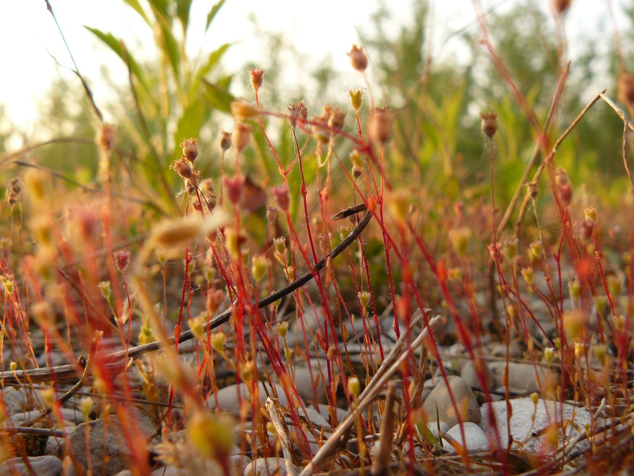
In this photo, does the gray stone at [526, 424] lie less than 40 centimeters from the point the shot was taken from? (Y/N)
Y.
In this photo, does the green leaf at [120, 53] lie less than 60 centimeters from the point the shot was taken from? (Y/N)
Y.
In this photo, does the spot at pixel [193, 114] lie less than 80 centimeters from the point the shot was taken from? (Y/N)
Y.
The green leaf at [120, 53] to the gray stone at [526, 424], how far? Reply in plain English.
The vector from the green leaf at [120, 53] to the gray stone at [526, 424] has a length of 31.2 centimeters.
